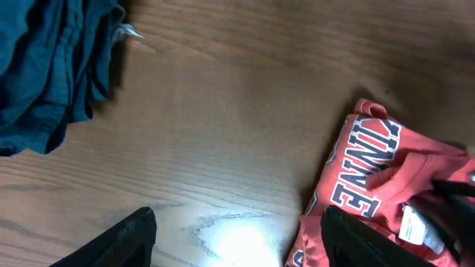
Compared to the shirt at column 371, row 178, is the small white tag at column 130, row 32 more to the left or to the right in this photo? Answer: left
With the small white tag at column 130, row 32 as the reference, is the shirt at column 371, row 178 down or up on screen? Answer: down
